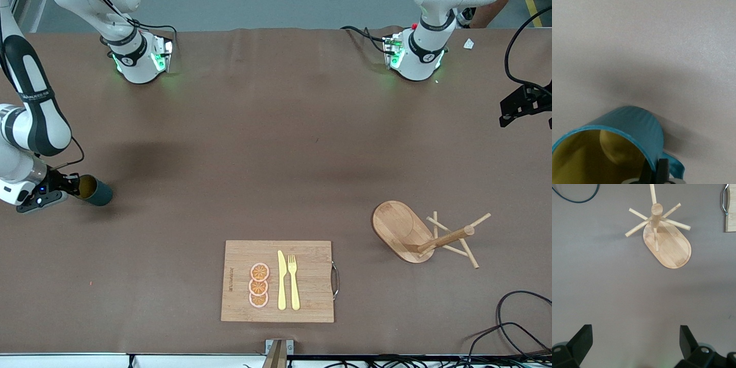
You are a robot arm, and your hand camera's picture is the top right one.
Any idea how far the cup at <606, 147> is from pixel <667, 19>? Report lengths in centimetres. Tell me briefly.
Taking depth into account, the cup at <606, 147> and pixel <667, 19> are 15.4 centimetres apart.
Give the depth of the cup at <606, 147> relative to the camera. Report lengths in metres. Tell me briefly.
The camera is separated from the cup at <606, 147> by 0.234 metres.
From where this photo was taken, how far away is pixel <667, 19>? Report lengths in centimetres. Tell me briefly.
Pixel <667, 19> sits 20.3 centimetres from the camera.
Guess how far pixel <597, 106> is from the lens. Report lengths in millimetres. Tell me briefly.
Pixel <597, 106> appears at a camera distance of 230 millimetres.
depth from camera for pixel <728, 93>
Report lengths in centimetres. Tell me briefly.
In this image, the depth of pixel <728, 93> is roughly 20.2 centimetres.
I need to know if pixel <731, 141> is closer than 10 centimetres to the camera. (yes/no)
no
